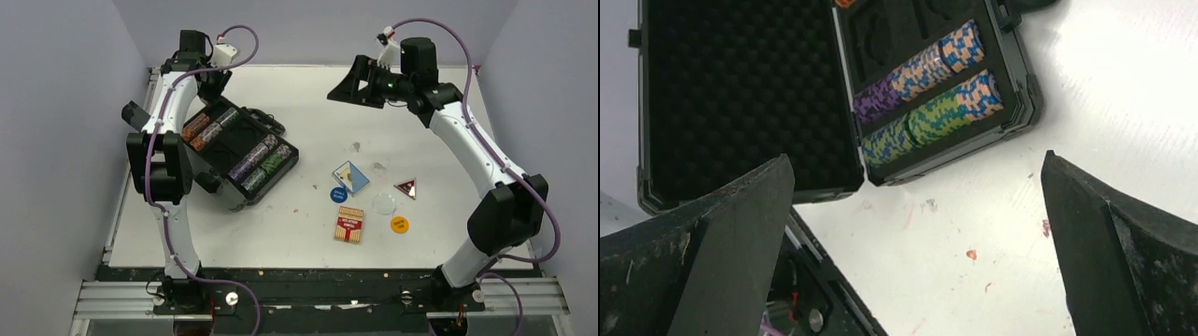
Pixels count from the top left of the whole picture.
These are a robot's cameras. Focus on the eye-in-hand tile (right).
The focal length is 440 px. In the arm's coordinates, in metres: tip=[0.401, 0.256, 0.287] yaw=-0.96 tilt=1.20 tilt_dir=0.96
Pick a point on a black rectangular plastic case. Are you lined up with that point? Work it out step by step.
Black rectangular plastic case: pixel (740, 61)
Spot straight below the gripper: (1149, 181)
Offset right in the image ≈ -0.359 m
Offset up in the image ≈ 0.136 m
Image right, in the arm's axes = (cos(yaw), sin(yaw)) = (cos(-0.96), sin(-0.96)) = (0.574, -0.819)
Image up, in the arm's axes = (-sin(yaw), cos(yaw)) = (0.819, 0.574)
Move = offset right × image right + offset up × image up = -0.359 × (0.574, -0.819) + 0.136 × (0.819, 0.574) = (-0.095, 0.372) m
Target = tip + move = (0.401, 0.256) + (-0.095, 0.372) = (0.306, 0.628) m
Distance to move = √((-0.095)² + 0.372²) = 0.384 m
Lined up (within 0.02 m)? 0.384 ≥ 0.02, so no
